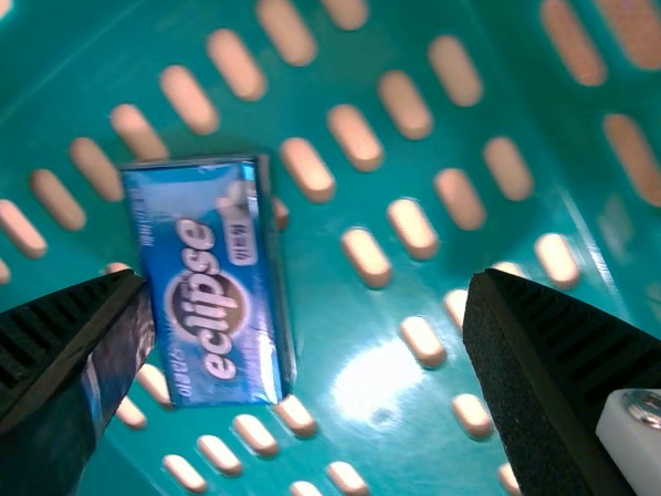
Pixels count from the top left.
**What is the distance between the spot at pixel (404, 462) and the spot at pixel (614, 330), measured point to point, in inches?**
Around 4.3 inches.

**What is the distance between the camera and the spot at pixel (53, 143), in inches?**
That's 5.4 inches.

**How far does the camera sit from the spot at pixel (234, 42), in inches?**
Looks like 4.9 inches.

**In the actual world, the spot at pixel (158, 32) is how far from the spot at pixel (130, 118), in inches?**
My estimate is 1.1 inches.

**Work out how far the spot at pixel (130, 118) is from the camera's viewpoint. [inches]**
Looks like 5.2 inches.

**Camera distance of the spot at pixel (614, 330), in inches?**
3.4 inches from the camera.

